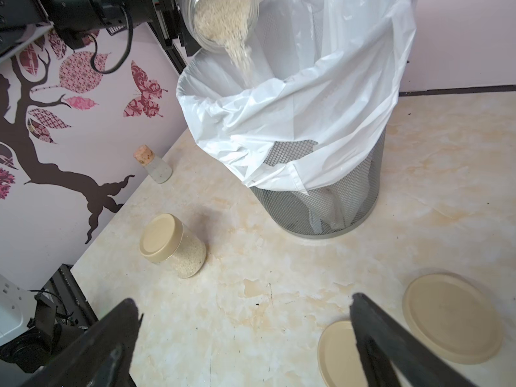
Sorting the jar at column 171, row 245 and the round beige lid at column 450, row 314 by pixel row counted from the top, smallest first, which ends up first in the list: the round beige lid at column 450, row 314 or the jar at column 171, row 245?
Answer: The jar
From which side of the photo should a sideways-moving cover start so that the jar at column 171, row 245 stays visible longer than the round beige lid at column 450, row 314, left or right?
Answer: Right
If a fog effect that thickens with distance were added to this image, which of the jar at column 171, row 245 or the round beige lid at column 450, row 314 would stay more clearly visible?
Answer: The round beige lid
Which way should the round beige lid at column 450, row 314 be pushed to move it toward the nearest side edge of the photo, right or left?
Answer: Right
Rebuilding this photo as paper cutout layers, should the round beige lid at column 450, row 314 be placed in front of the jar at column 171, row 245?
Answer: Yes
